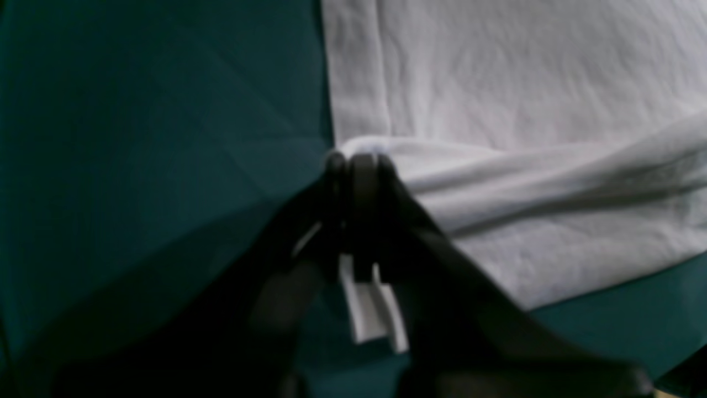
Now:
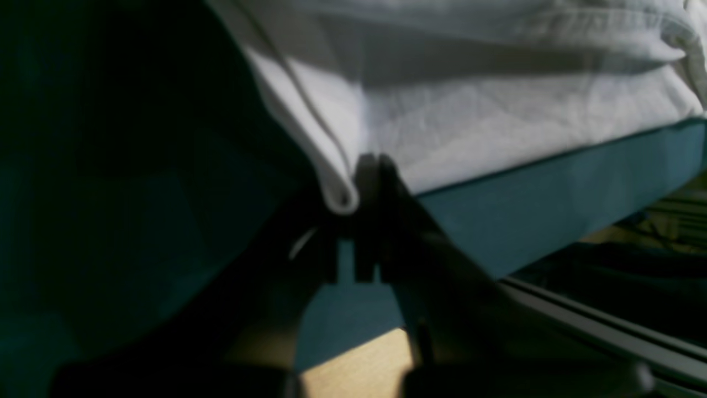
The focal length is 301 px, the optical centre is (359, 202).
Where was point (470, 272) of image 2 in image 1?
on the gripper
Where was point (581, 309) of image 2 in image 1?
out of view
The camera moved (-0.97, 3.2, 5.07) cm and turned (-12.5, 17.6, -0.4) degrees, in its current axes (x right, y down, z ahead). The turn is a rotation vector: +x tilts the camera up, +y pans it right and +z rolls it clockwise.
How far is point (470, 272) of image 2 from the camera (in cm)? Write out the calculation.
Same point in image 1: it moves with the camera, so can't triangulate
Estimated depth ~ 6.3 cm
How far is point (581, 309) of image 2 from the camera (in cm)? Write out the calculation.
Same point in image 1: out of view, so can't triangulate
Estimated depth ~ 28.2 cm
